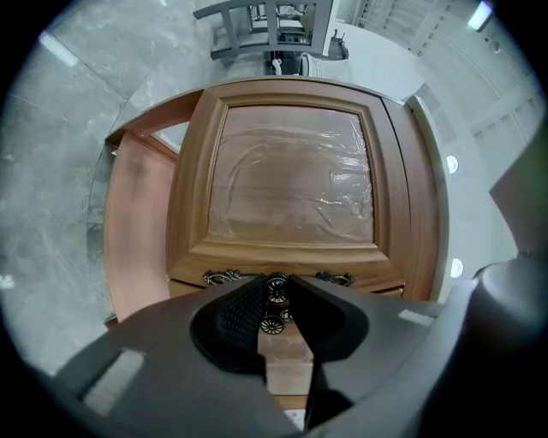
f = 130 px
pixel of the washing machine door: washing machine door not found
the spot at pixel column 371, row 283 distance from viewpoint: 11.6cm
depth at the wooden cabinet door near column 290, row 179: 13.4cm
